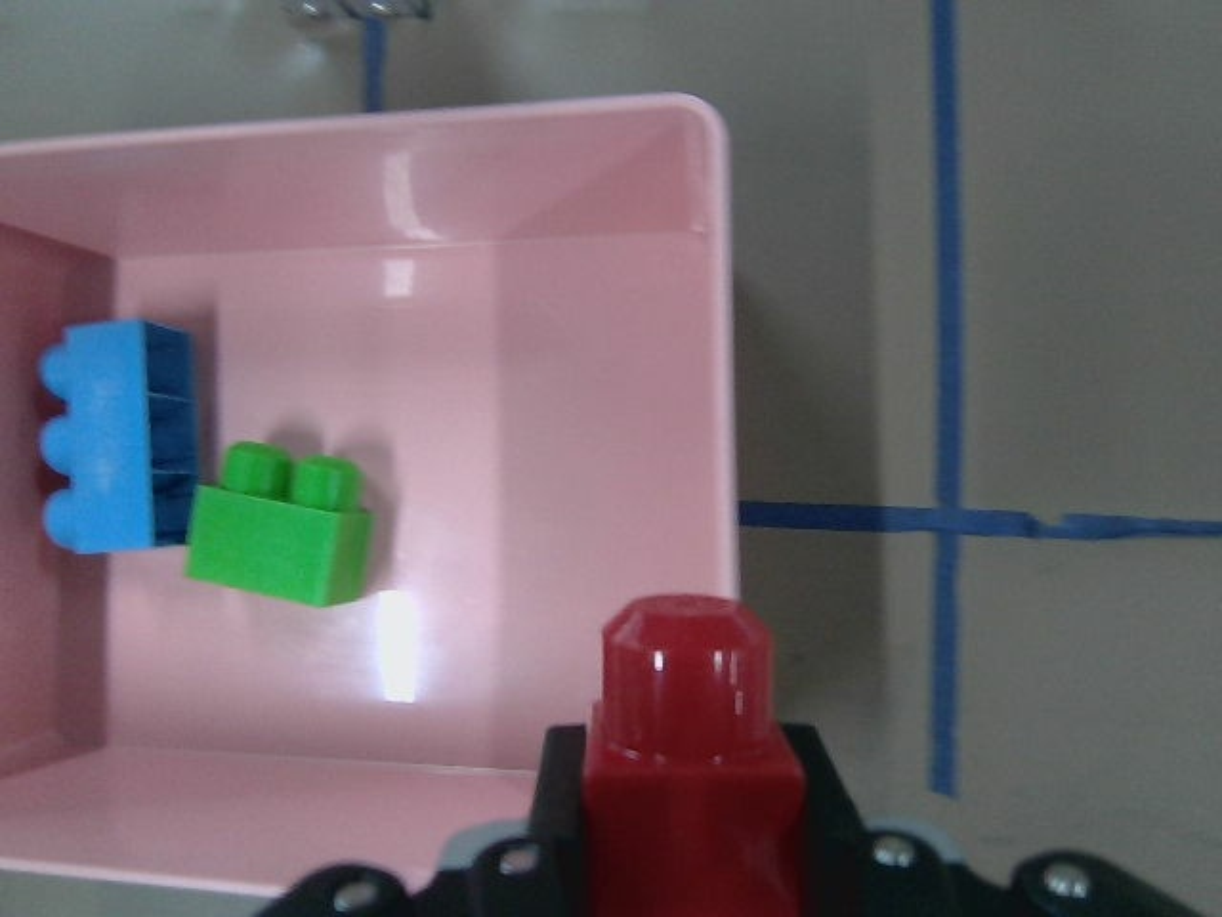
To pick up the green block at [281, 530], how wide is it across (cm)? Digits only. 6.8
